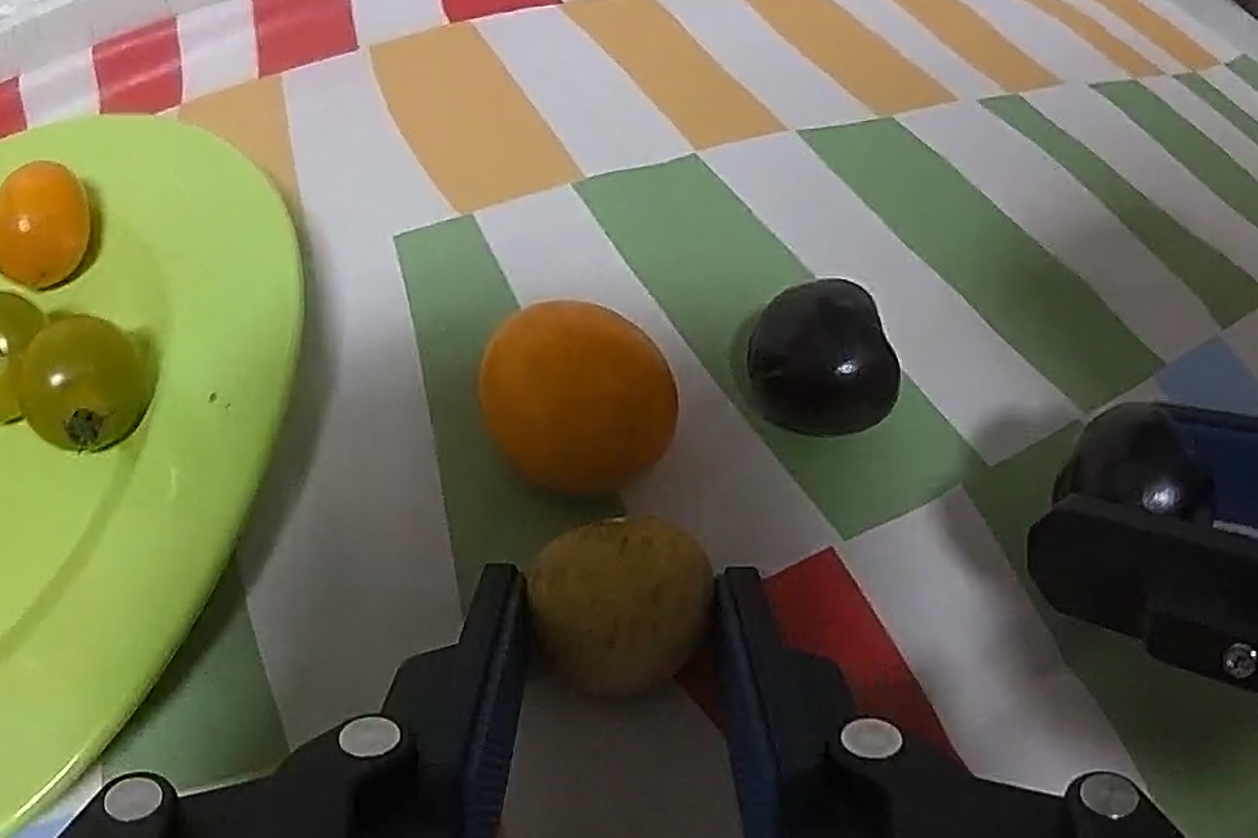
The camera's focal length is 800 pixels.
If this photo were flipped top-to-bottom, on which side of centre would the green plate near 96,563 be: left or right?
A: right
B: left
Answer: B
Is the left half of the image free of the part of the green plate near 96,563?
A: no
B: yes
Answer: A
